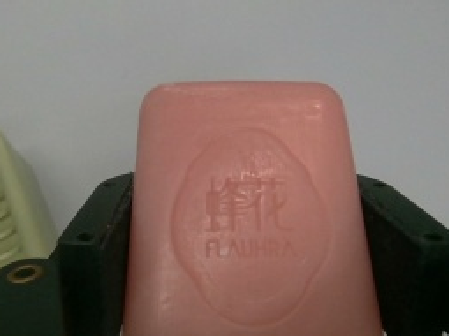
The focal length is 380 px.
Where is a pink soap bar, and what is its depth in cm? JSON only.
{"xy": [252, 315], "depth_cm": 6.6}
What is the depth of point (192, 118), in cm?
7.9
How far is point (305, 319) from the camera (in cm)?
6.6
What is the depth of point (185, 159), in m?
0.076
